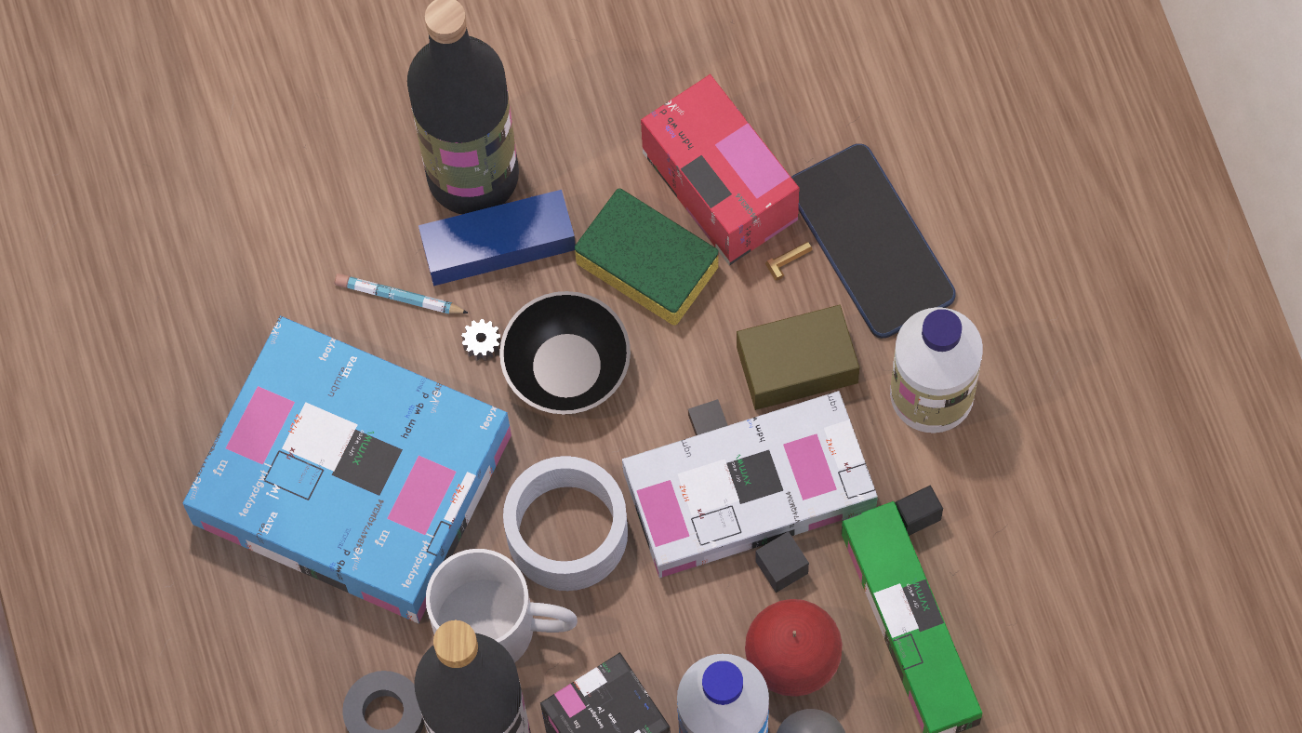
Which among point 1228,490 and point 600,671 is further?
point 1228,490

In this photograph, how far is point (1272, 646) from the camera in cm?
283.2

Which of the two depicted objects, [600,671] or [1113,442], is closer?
[600,671]

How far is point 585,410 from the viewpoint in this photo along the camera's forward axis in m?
2.87

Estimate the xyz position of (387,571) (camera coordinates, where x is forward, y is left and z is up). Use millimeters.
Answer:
(2809, 204, -158)

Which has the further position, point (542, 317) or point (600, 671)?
point (542, 317)

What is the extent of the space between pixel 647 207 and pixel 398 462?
0.30m

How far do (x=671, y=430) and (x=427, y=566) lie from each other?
0.23 meters

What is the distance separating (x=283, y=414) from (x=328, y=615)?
162mm

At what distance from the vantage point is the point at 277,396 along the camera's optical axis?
112.55 inches

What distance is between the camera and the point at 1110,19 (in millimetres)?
3015

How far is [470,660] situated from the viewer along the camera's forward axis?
2.54 m

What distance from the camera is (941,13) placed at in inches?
118.93

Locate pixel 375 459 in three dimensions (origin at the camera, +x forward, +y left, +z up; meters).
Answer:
(2.840, 0.215, -0.072)

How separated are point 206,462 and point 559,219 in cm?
34.7

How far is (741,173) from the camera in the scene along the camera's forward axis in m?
2.90

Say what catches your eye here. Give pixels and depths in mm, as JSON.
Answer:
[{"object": "bowl", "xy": [564, 353], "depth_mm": 2923}, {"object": "block", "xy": [707, 417], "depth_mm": 2890}]

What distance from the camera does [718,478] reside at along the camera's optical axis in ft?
9.36
